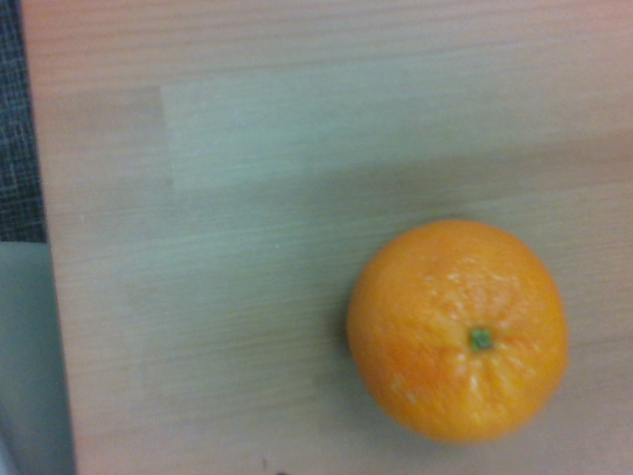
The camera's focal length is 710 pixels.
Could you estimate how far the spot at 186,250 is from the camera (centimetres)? 22.3 centimetres
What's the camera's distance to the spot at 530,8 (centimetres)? 22.1 centimetres
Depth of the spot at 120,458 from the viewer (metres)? 0.224 metres
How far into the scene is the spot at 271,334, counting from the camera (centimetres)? 22.4 centimetres
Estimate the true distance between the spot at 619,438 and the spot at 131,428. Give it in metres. 0.154 metres
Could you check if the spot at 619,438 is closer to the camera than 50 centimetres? yep
